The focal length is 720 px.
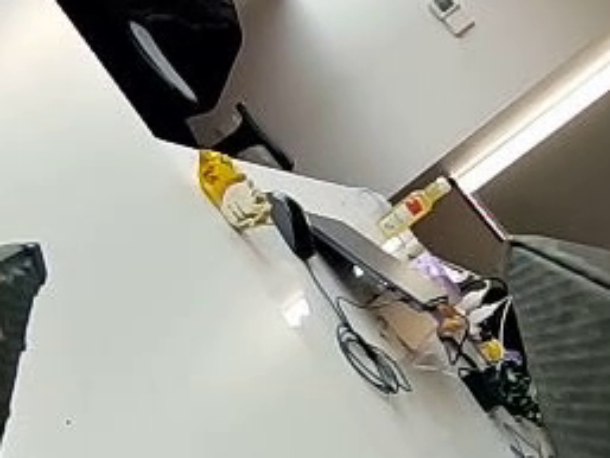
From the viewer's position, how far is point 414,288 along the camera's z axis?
3.423ft

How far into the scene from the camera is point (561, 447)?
8.9 cm

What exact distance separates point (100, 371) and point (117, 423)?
0.104ft

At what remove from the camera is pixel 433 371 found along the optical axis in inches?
45.37

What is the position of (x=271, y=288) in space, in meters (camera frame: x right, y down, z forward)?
(-0.034, 0.061, 0.733)

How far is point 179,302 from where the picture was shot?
0.52 metres

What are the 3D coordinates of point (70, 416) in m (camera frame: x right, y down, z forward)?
(-0.111, 0.088, 0.333)

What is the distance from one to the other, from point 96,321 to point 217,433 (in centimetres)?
10.3

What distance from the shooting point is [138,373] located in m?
0.41

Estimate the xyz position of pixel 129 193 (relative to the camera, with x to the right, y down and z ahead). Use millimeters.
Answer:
(-143, -29, 576)

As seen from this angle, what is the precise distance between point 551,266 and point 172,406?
35.7 cm

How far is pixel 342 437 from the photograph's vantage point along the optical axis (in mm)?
619

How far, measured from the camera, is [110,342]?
403 mm

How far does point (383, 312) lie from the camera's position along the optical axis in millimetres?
1084

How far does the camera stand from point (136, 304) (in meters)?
0.46
